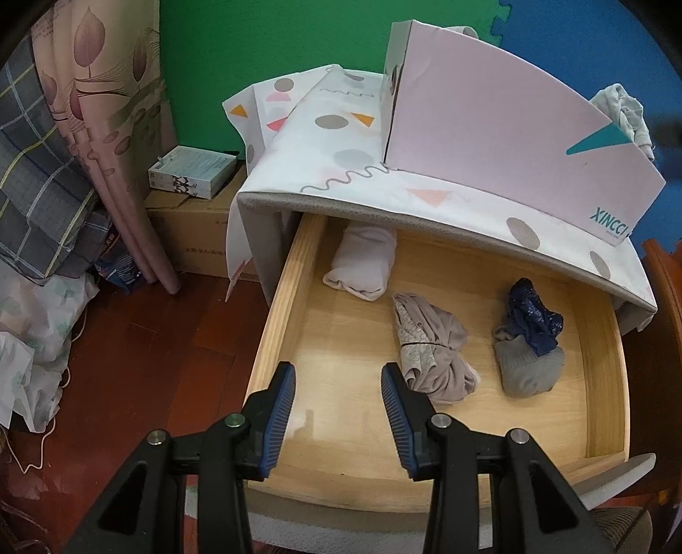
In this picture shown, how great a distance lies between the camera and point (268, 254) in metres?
0.223

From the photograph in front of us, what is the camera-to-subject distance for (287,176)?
173 millimetres

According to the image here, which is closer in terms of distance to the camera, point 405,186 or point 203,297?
point 405,186

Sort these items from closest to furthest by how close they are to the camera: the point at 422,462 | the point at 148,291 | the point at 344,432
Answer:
the point at 422,462
the point at 344,432
the point at 148,291

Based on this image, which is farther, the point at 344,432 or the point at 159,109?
the point at 159,109

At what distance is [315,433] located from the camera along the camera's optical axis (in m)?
0.204

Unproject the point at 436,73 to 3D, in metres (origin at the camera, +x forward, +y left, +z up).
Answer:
(0.122, -0.058, 0.124)

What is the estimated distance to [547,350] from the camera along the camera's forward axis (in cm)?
21.5

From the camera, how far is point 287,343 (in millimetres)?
196

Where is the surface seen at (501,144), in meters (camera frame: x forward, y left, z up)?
(0.150, -0.113, 0.096)

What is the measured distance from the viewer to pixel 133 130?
0.318 m

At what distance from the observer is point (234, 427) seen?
0.220 feet

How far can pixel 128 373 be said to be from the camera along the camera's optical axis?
48.5 centimetres

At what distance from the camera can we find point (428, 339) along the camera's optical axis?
21.8 cm

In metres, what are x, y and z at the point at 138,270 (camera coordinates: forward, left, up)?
(0.589, 0.553, 0.028)

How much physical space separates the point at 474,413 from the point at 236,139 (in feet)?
2.167

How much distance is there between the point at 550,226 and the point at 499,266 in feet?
0.513

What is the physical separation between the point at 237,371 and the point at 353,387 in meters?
0.395

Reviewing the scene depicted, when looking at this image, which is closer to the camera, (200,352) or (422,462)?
(422,462)

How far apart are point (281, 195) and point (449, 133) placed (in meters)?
0.121

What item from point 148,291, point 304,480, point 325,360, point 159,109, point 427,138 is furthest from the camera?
point 148,291

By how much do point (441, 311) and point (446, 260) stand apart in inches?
4.06

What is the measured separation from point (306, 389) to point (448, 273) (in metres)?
0.212
